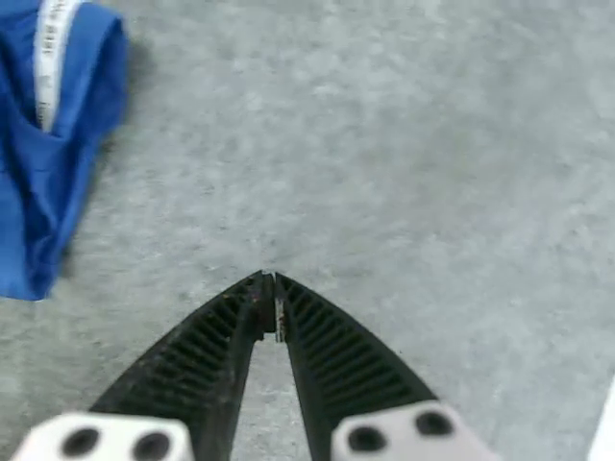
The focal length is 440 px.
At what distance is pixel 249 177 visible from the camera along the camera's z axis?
24.2 cm

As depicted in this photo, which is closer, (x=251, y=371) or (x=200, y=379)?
(x=200, y=379)

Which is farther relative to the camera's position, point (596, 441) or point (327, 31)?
point (596, 441)

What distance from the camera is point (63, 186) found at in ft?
0.683

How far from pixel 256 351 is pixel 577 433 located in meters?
0.274

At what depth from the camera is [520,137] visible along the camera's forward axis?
274 millimetres

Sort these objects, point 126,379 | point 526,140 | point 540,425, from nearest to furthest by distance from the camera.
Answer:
point 126,379 < point 526,140 < point 540,425

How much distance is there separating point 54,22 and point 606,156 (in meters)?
0.330

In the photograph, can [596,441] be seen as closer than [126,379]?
No

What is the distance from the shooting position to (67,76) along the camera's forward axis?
7.44 inches

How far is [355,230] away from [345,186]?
0.028 m

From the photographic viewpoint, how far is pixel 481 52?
256 millimetres

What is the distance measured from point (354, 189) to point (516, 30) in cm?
13.3

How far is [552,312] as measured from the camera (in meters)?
0.313

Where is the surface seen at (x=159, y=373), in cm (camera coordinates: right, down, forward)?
(-2.9, 3.1, 9.1)

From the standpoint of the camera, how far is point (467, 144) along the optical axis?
0.267 metres

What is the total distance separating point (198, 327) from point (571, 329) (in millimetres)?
313

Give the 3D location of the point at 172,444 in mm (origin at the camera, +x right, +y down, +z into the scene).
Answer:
(-21, 36, 72)

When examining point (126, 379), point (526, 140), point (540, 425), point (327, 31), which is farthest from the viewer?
point (540, 425)

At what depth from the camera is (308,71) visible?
0.776 feet

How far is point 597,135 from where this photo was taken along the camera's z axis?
28.7 centimetres

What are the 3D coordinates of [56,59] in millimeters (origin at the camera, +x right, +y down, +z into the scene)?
(-105, -71, 187)
